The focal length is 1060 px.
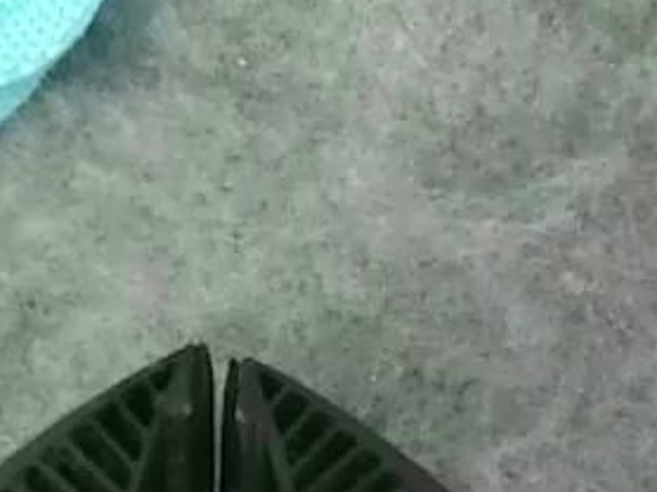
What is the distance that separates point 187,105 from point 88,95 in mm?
13

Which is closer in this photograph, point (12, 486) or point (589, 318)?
point (12, 486)

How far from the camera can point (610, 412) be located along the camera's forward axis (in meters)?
0.144

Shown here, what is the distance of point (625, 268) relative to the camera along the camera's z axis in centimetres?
14.5

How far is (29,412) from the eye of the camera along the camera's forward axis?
0.133m

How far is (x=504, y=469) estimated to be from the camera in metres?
0.141

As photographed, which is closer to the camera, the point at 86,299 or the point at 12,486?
the point at 12,486

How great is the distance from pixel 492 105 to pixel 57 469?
74 mm

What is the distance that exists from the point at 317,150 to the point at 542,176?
31mm

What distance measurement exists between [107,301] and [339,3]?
0.163 ft

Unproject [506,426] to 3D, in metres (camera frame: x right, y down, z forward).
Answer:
(0.023, 0.024, 0.142)

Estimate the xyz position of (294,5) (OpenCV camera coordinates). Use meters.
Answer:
(-0.005, -0.032, 0.140)

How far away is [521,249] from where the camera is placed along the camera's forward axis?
0.143 m

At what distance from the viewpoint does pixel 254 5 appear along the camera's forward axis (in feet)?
0.457

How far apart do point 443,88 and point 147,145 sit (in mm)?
40

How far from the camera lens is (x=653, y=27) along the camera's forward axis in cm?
14.8

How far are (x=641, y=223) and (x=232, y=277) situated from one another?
0.056m

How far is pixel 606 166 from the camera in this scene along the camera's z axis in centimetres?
14.6

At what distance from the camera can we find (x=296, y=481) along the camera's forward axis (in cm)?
10.7

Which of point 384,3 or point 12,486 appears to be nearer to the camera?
point 12,486

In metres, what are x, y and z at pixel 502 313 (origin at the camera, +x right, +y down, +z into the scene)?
(0.023, 0.009, 0.142)
